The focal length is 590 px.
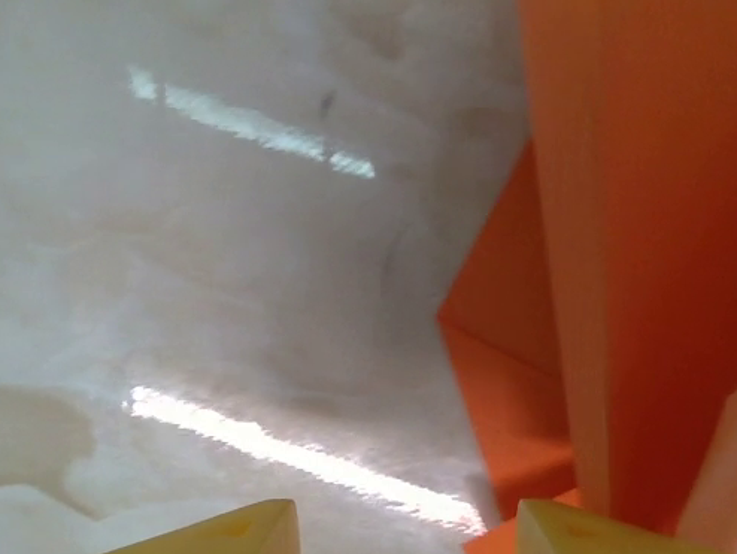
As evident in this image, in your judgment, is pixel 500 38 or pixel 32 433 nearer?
pixel 500 38

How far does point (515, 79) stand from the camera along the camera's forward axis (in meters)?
0.094

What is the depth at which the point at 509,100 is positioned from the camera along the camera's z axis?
9.5 cm

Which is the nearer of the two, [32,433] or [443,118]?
[443,118]

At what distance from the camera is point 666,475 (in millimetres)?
103

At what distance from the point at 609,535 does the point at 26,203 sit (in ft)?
0.367

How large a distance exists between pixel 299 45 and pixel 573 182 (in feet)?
0.166

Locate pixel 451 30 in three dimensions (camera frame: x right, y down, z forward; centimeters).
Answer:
(1.3, -3.9, 9.4)

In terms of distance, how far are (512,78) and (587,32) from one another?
0.014 metres

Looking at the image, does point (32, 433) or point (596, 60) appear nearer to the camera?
point (596, 60)

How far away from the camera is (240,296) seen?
0.359ft

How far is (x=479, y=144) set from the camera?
9.7 centimetres

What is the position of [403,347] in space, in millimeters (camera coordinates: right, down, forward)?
(7, 13, 107)

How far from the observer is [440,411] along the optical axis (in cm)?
10.9

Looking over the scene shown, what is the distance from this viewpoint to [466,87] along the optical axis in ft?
0.312

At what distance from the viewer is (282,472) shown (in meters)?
0.117

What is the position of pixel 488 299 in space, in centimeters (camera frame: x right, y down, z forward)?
(2.1, 0.4, 10.3)

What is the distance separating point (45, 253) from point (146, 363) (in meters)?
0.028

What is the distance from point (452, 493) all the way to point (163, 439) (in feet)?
0.194

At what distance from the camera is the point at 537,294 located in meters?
0.101

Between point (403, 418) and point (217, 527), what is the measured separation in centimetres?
4.2
